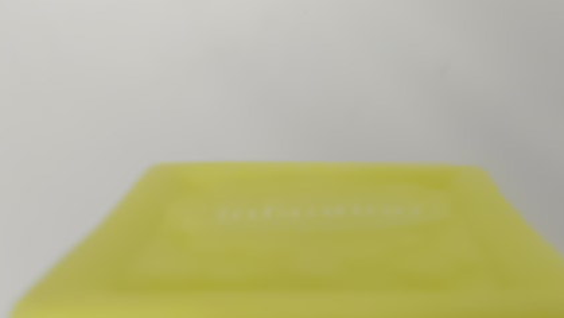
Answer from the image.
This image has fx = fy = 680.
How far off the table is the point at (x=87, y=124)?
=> 0 mm
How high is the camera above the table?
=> 348 mm
